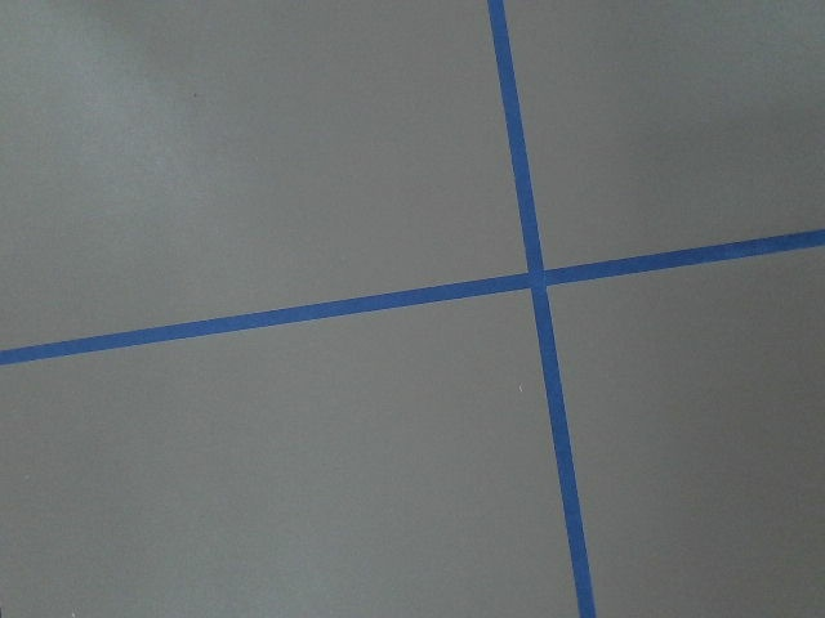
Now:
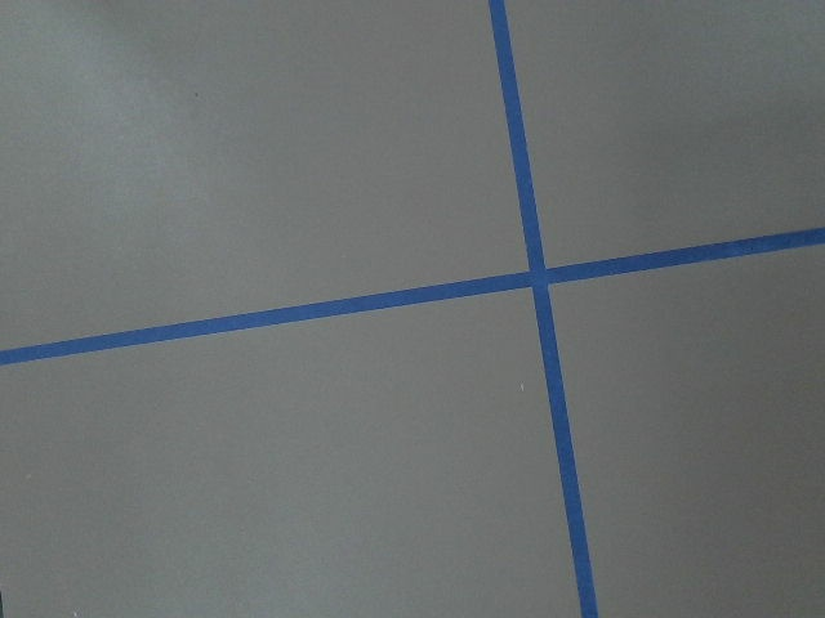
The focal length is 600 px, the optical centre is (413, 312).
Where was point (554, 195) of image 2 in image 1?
[554, 196]
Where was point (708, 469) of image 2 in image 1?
[706, 471]
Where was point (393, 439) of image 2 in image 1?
[392, 440]
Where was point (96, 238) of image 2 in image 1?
[95, 239]
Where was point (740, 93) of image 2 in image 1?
[739, 95]
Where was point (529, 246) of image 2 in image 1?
[528, 247]
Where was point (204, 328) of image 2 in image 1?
[203, 329]
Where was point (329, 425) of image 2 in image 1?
[328, 426]
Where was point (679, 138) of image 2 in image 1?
[679, 140]
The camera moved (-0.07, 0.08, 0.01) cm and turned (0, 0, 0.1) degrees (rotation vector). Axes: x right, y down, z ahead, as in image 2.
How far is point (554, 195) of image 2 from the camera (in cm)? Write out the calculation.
In image 1: (554, 196)
Lens distortion: small
Corrected for the turn = (554, 196) rotated by (0, 0, -0.1) degrees = (554, 196)
Disparity in y = 196 - 195 = 1 px, too small to triangulate
Depth ≈ 38.1 cm
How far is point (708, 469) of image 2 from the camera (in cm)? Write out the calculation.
In image 1: (706, 471)
Lens distortion: small
Corrected for the turn = (706, 471) rotated by (0, 0, -0.1) degrees = (706, 470)
Disparity in x = 706 - 708 = -2 px, too small to triangulate
Depth ≈ 36.4 cm
